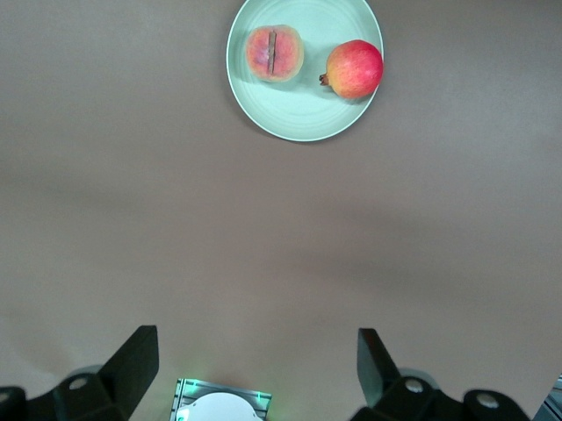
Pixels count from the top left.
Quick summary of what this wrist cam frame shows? Two pieces of fruit sit on a pale green plate on a plain grey-brown surface, with black gripper parts along the bottom edge.
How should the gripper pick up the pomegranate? Gentle grip around its round body
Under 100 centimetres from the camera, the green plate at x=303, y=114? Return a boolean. True
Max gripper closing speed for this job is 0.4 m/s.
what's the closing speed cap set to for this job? The gripper closing speed is capped at 0.4 m/s.
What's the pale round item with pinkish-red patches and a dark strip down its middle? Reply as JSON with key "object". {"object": "peach"}
